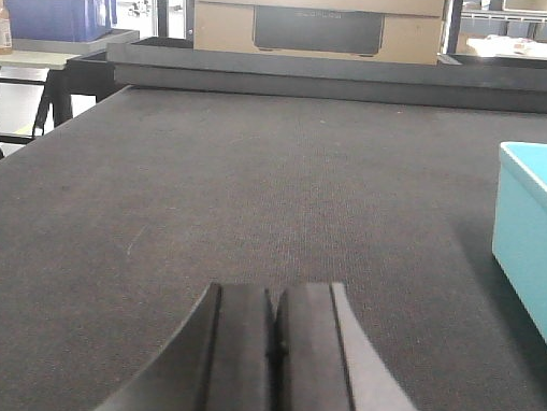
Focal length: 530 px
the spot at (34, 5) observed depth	147 cm.
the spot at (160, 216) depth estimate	52 cm.
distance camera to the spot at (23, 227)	49 cm.
